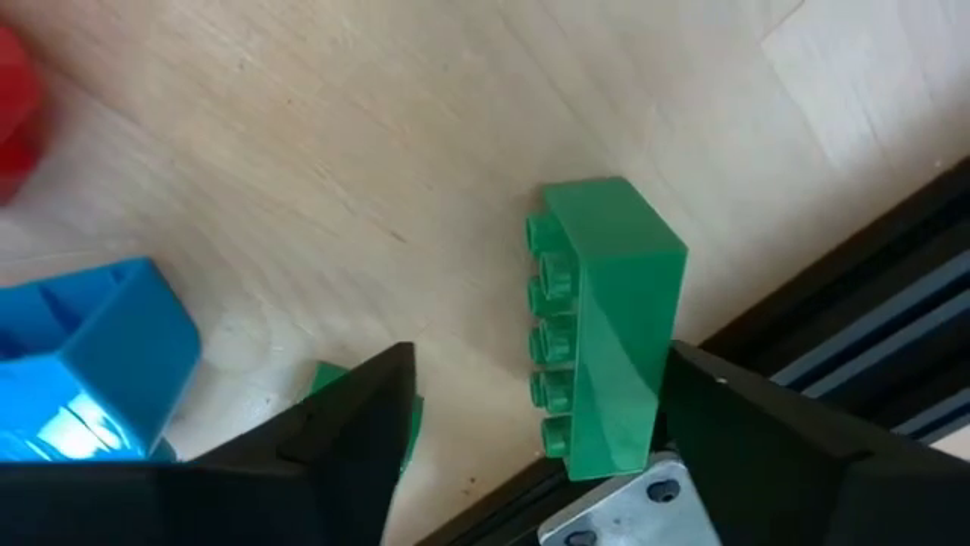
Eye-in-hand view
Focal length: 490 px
<question>Panning a tight window horizontally from the blue brick located at <84, 357> toward the green brick located at <608, 328>: is that a pan to the right or left?</question>
<answer>right</answer>
<question>As a diptych made by cutting this image in two, which panel shows the blue brick located at <84, 357>, left or right?</question>
<answer>left</answer>
